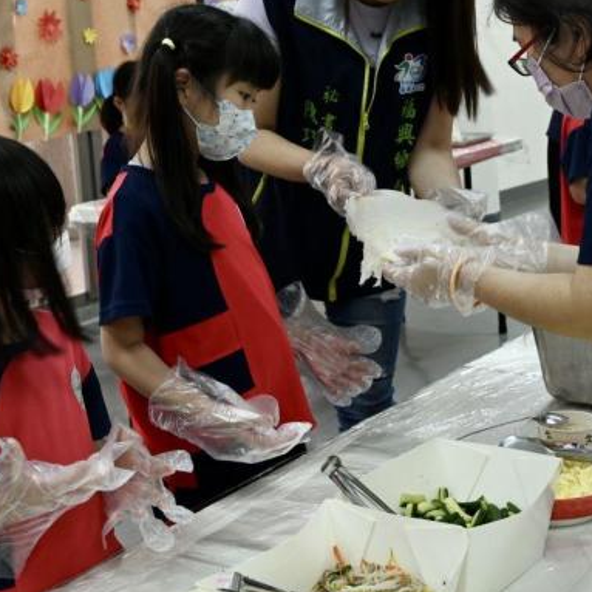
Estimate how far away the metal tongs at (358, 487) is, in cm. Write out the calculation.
Opposite edges: (329, 455), (392, 514)
Physical size ≈ 9.3 cm
Size in the image = √((392 − 329)² + (514 − 455)²) = 86 px
Focal length ≈ 1070 px
Distance from the camera = focal length × physical size / size in the image = 1070 × 9.3 / 86 = 115.7 cm
